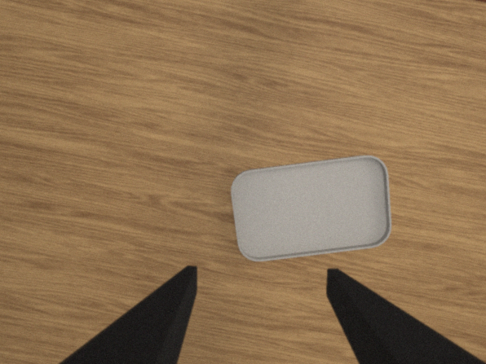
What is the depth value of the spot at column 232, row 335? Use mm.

453 millimeters

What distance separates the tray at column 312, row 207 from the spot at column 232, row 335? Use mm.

210 millimeters

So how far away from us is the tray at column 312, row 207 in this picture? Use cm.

42.6 centimeters

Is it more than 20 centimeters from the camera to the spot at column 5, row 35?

Yep

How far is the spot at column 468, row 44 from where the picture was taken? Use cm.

40.1 centimeters

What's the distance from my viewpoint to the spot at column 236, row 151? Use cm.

41.8 centimeters

